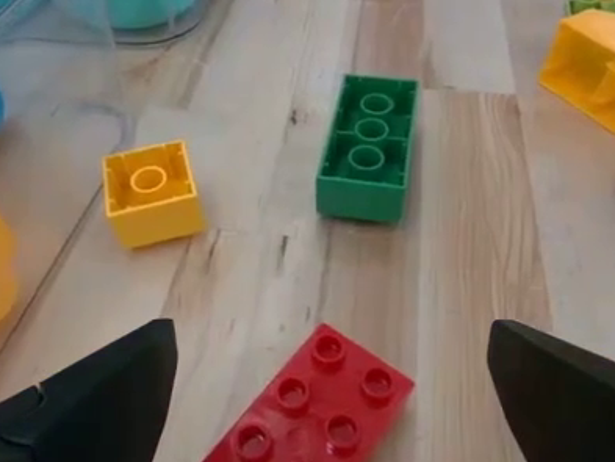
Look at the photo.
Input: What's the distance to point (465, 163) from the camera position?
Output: ~218mm.
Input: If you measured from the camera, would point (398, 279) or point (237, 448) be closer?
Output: Point (237, 448).
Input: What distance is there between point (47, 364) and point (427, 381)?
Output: ~124mm.
